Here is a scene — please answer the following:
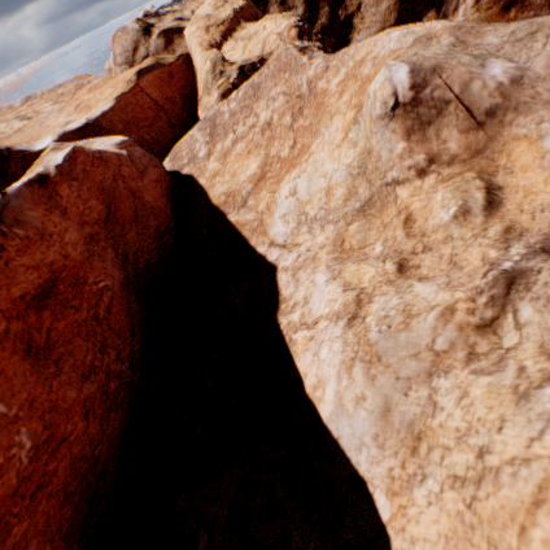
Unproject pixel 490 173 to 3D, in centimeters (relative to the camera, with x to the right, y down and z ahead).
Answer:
(626, -291, 1145)

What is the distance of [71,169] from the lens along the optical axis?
1494 centimetres

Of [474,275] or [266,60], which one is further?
[266,60]

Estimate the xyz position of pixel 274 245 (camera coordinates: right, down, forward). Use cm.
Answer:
(9, -109, 1644)

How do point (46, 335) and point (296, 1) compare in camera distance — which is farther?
point (296, 1)

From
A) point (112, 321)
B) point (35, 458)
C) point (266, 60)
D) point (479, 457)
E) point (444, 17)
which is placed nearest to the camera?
point (479, 457)

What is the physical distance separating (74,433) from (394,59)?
15.9 m

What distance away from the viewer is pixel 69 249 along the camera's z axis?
41.7ft

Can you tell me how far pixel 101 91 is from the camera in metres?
33.7

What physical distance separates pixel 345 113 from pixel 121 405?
1331 cm

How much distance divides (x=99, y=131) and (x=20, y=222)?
19.9 meters

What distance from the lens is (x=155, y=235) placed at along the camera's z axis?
19920 millimetres

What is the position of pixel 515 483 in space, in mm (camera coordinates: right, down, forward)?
(4099, 3543, 6442)

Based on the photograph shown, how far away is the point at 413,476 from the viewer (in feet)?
27.0

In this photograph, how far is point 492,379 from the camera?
8.09 m

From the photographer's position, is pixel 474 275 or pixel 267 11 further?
pixel 267 11

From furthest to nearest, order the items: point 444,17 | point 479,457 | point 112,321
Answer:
point 444,17 → point 112,321 → point 479,457

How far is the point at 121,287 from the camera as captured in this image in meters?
15.5

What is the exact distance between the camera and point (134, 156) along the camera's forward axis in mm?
20538

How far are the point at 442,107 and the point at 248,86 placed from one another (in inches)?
471

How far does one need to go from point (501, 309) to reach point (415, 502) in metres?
4.64

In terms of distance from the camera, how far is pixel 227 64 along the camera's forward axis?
30.4 m

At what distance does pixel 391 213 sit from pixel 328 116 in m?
6.41
